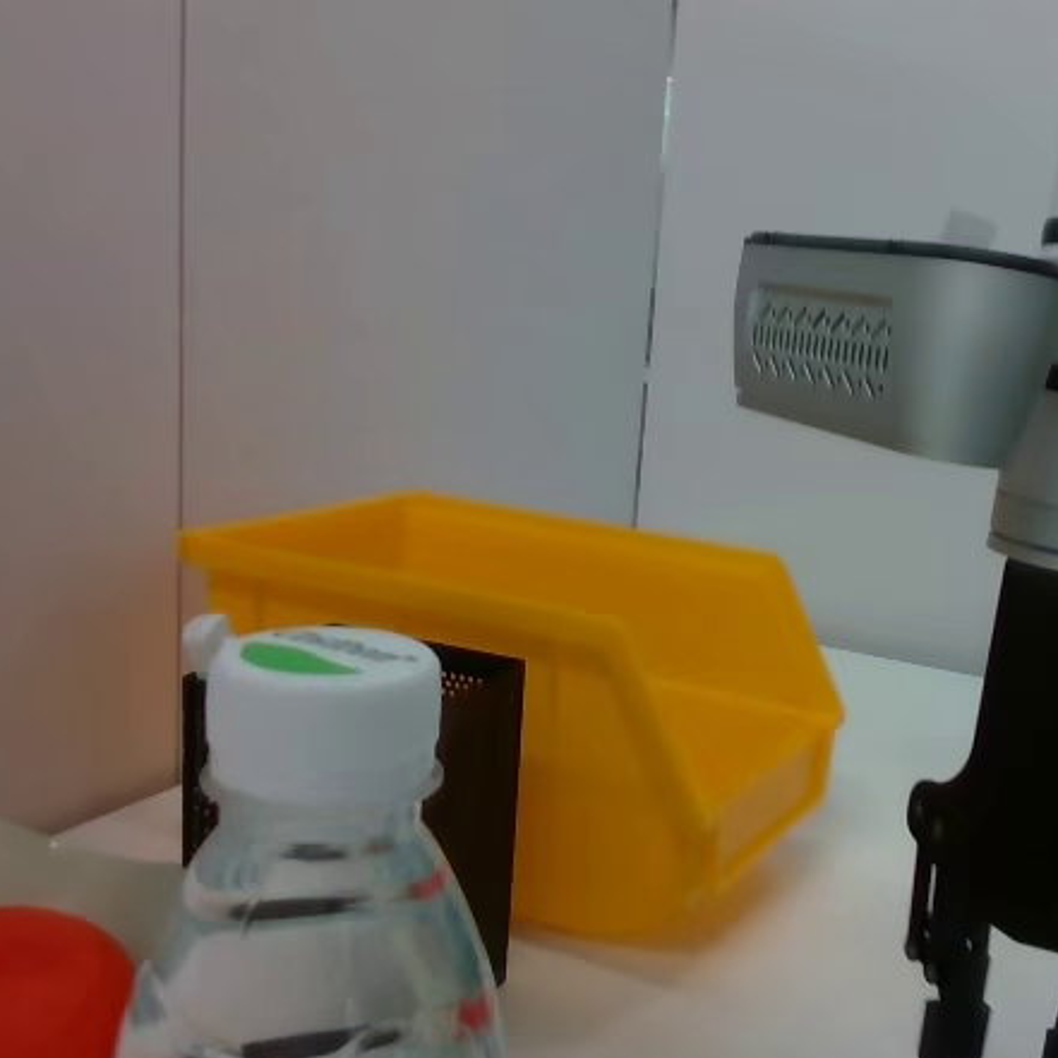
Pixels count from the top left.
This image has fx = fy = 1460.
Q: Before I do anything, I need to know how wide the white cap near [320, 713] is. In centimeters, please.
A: 3.1 cm wide.
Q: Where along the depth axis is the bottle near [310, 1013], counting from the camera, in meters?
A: I'd estimate 0.206 m.
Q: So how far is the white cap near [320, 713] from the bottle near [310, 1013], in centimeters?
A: Around 4.4 cm.
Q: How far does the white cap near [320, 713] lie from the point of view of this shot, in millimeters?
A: Maybe 197 mm.
